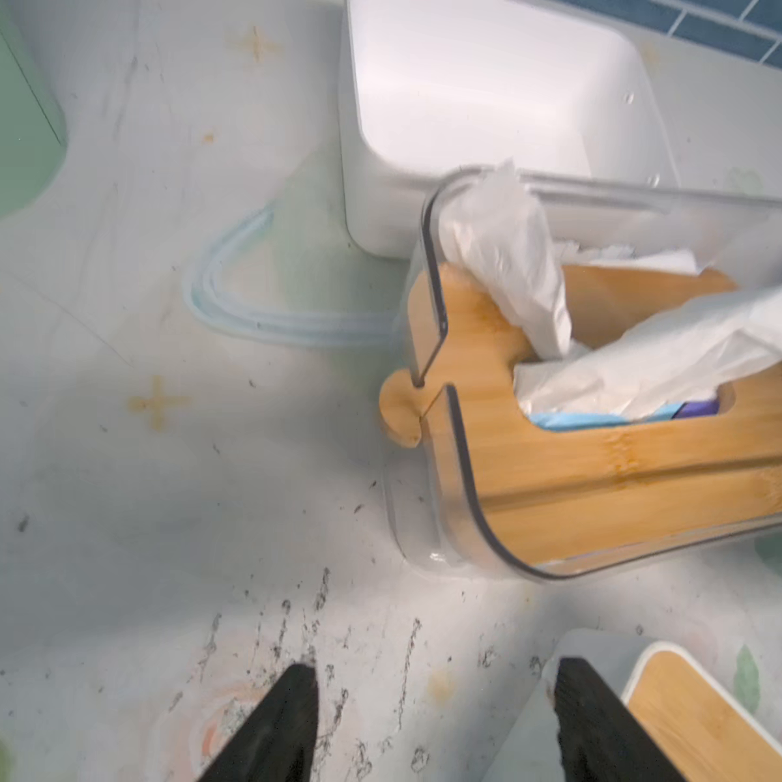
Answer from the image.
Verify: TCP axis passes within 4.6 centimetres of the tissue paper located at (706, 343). no
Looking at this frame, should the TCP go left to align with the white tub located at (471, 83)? no
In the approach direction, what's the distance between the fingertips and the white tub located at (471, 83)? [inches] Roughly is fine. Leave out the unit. 12
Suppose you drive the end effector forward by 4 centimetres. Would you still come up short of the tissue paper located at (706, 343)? yes
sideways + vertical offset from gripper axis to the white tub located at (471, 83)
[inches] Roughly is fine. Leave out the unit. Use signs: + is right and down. 1, -6
